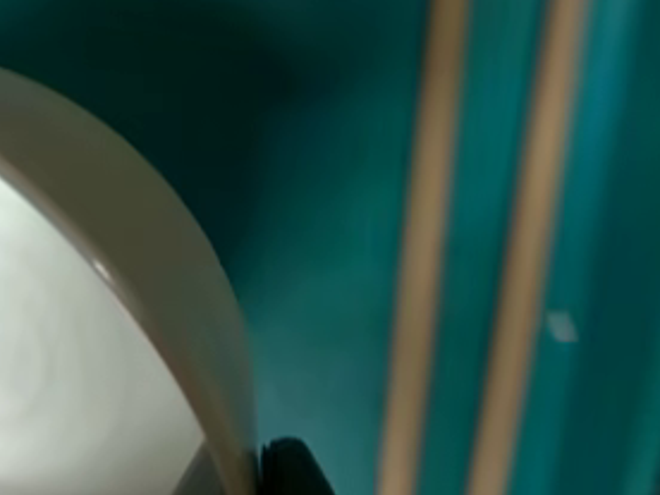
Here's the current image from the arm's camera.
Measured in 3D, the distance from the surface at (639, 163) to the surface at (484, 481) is 2.8 inches.
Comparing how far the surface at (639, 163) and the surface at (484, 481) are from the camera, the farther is the surface at (484, 481).
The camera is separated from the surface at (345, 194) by 5.6 inches.
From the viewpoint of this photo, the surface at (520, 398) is 6.2 inches away.
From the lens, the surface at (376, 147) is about 5.5 inches away.
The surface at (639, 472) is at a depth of 6.2 inches.
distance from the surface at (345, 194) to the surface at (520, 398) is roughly 2.1 inches
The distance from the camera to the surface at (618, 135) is 5.4 inches.
